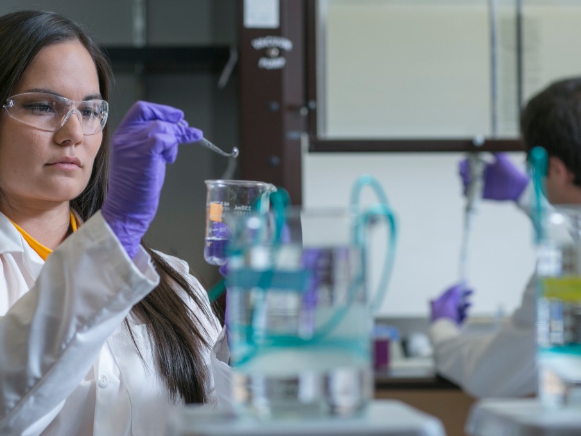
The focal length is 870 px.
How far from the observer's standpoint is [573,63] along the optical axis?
3.19m

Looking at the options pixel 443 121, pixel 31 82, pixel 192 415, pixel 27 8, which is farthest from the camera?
pixel 443 121

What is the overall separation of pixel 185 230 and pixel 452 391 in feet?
4.96

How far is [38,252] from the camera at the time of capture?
147cm

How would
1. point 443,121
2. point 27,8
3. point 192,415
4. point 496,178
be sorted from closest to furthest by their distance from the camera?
point 192,415 < point 27,8 < point 496,178 < point 443,121

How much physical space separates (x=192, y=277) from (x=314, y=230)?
975 millimetres

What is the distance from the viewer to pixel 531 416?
0.67 metres

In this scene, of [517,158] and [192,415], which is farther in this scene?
[517,158]

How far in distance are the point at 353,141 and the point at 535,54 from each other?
75 centimetres

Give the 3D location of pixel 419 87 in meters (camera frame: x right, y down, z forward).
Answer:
(0.46, -0.47, 3.13)

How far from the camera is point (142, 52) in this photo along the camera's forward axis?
314 cm

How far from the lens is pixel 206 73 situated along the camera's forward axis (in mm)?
3541

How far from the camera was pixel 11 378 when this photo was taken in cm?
102

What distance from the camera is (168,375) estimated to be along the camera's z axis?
1357 millimetres

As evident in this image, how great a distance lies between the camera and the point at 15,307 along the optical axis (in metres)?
1.02

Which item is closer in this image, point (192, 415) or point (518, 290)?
point (192, 415)

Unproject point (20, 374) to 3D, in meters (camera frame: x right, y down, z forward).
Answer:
(-0.32, 0.18, 1.01)

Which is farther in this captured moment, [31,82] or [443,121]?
[443,121]

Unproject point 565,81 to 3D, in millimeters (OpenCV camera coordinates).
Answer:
(694, -345, 2210)

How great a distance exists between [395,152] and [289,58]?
534 mm

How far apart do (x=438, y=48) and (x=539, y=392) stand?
252cm

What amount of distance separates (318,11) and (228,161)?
68 centimetres

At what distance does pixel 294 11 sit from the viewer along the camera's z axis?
9.36 ft
